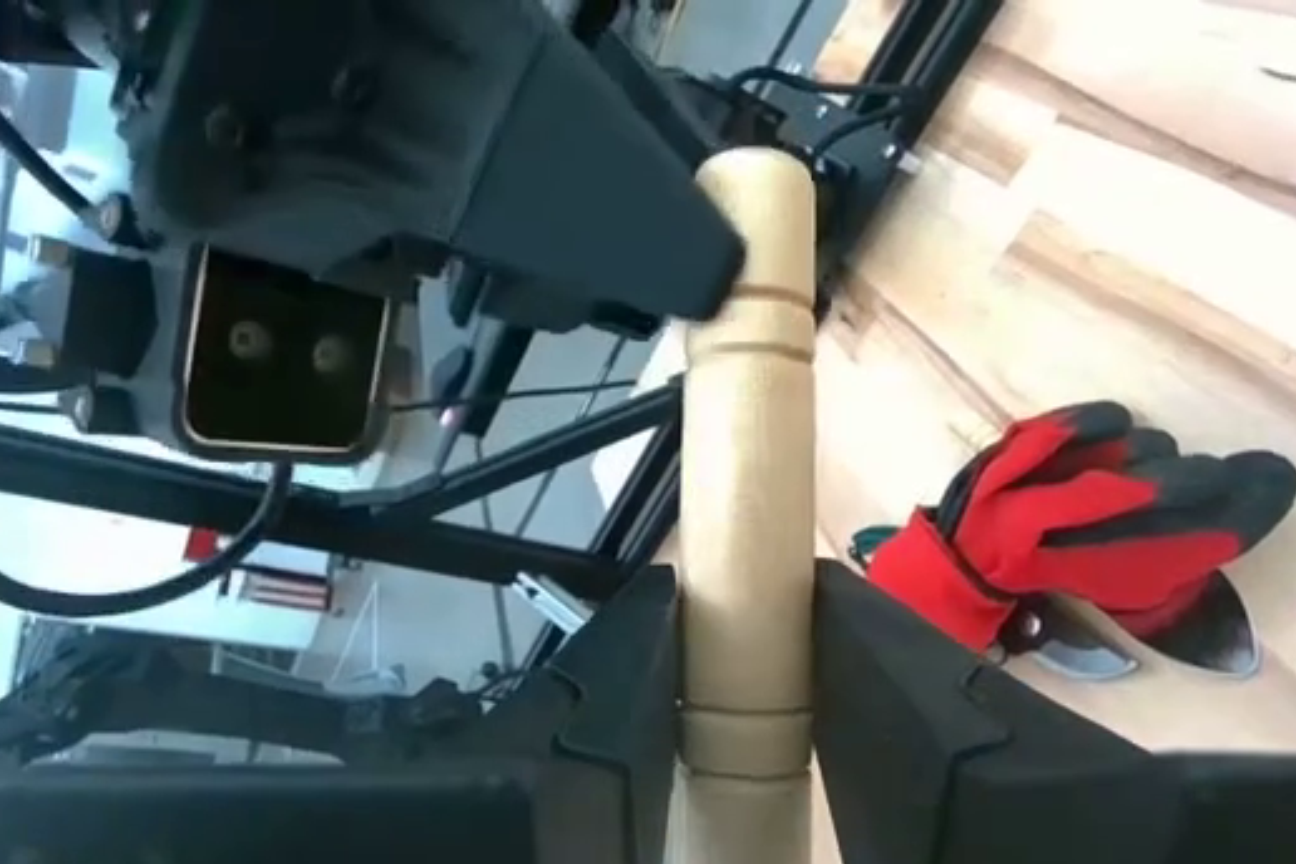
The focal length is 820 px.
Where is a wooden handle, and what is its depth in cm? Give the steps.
Pixel: (747, 556)
Opposite edges: (681, 525), (812, 527)
Apparent size = sqrt((812 - 681)^2 + (527 - 525)^2) = 131 px
Real size: about 1.6 cm
Depth = focal length * real size / apparent size = 820 * 1.6 / 131 = 10.0 cm
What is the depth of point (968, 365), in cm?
46.1
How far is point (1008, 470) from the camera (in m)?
0.330
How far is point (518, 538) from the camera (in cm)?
68.3
